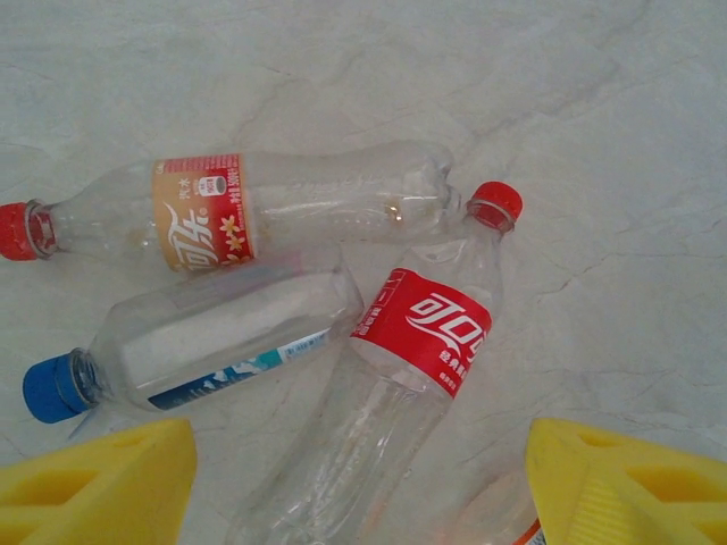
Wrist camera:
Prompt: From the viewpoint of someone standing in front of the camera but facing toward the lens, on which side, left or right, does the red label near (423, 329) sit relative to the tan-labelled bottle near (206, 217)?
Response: left

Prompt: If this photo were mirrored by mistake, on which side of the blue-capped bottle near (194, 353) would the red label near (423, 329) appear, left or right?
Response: left

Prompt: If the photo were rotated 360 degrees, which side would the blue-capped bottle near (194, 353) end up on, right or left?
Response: left

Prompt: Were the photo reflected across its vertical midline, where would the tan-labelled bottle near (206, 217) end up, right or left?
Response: right

